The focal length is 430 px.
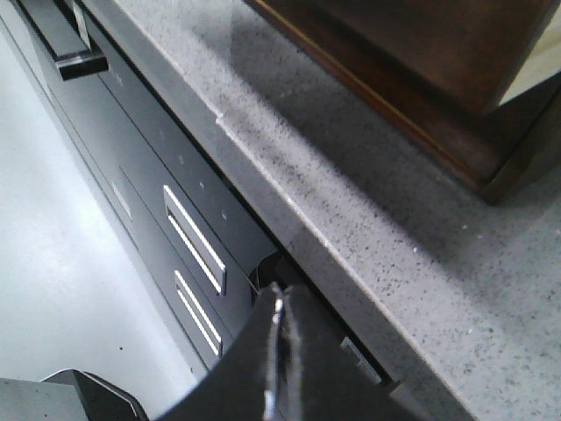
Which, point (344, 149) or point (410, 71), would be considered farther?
point (344, 149)

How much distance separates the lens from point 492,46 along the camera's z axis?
163mm

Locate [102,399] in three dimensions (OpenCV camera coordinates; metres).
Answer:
(-0.376, 0.410, 0.896)

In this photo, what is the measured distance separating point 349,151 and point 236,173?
9.0 centimetres

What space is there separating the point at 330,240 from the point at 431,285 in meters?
0.065

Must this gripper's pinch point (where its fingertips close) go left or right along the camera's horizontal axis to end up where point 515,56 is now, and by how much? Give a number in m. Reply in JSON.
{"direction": "right", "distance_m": 0.085}

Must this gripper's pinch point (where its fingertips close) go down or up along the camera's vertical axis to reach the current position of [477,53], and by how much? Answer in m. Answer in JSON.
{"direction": "up", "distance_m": 0.089}

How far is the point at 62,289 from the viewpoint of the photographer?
116.2 cm

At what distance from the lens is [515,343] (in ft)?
0.784

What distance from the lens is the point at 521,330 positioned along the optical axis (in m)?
0.245

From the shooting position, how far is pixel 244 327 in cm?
9.0

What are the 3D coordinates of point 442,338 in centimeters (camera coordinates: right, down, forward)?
(8.6, 7.5, 23.6)

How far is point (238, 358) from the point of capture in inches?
3.10

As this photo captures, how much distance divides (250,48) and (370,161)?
0.166m

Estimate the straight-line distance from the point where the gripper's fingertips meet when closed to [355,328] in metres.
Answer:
0.173

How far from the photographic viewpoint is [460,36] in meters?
0.171

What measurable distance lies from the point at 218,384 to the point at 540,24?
15.5 cm

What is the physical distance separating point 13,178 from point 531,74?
5.020 feet

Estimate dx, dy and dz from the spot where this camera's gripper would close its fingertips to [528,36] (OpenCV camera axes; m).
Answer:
(0.085, -0.090, 0.035)

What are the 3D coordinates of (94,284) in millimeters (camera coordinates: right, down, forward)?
(-519, 227, 1182)

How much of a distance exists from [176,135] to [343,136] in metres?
0.218

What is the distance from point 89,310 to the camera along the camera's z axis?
1137 millimetres

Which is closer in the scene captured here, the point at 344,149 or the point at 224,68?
the point at 344,149

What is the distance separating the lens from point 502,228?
0.959 feet

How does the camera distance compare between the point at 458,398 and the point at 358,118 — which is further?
the point at 358,118

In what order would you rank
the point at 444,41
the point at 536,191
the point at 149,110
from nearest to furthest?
the point at 444,41
the point at 536,191
the point at 149,110

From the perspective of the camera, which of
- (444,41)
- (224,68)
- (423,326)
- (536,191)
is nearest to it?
(444,41)
